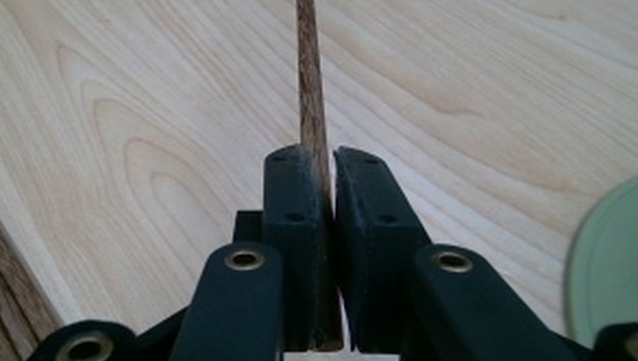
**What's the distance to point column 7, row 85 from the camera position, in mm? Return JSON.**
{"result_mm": 204}

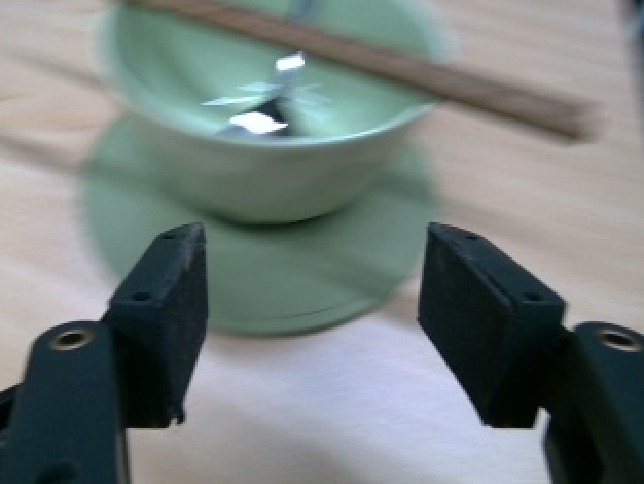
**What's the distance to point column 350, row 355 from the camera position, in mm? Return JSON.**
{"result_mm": 162}

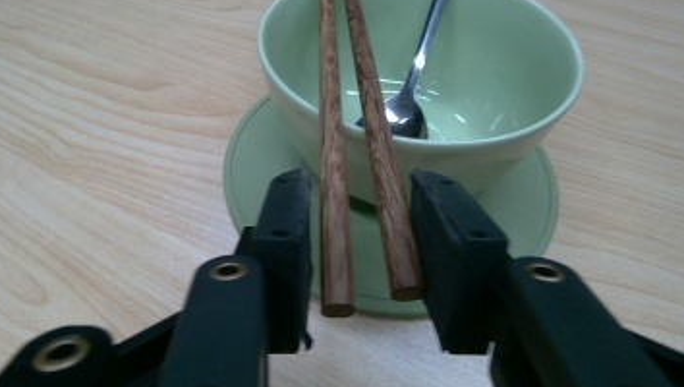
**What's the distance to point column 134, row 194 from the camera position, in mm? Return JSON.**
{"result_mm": 195}

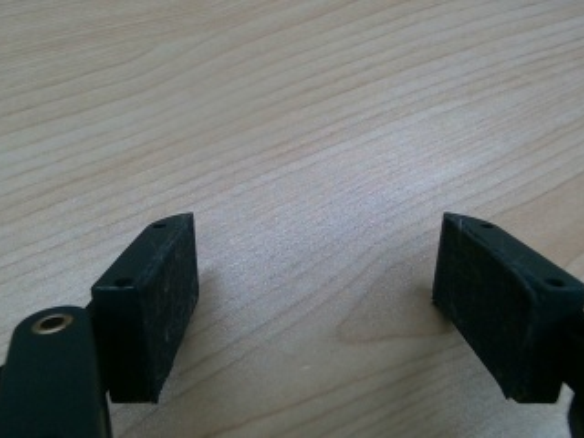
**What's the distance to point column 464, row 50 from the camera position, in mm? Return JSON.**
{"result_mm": 159}

